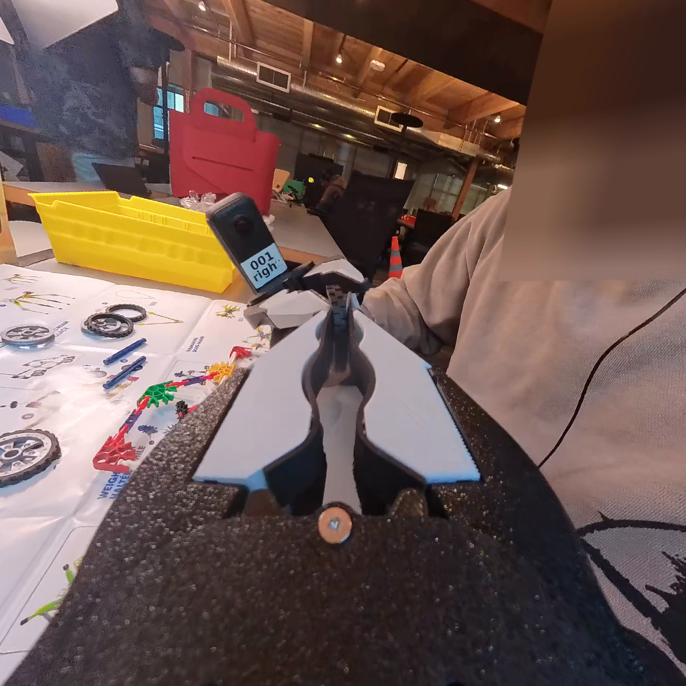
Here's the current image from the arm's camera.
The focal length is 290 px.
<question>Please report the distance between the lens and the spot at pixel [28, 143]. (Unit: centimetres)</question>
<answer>about 229.3 cm</answer>
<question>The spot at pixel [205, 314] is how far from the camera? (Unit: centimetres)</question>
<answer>about 44.5 cm</answer>
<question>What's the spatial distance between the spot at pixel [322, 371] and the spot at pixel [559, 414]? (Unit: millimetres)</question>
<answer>about 199 mm</answer>
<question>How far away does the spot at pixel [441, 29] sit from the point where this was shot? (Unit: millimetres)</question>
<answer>about 3069 mm</answer>
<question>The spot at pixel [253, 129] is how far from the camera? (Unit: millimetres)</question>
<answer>about 938 mm</answer>
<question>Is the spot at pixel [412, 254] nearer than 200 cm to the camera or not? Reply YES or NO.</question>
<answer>NO</answer>
